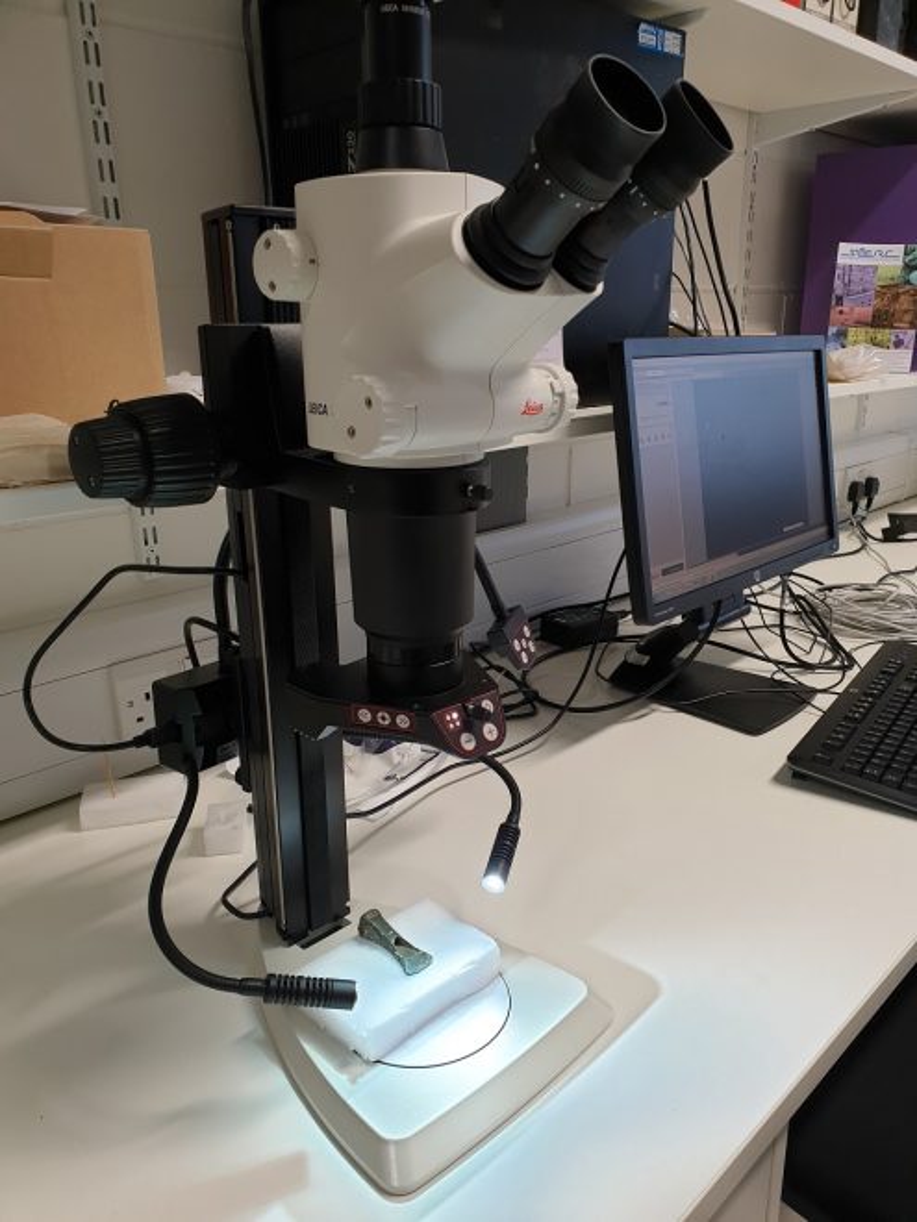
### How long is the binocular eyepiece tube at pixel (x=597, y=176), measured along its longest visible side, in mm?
roughly 139 millimetres

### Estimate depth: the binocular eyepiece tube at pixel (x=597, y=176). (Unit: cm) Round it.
roughly 56 centimetres

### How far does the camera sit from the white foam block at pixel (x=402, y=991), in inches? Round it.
roughly 32 inches

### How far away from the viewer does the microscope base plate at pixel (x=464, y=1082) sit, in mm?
roughly 760 millimetres

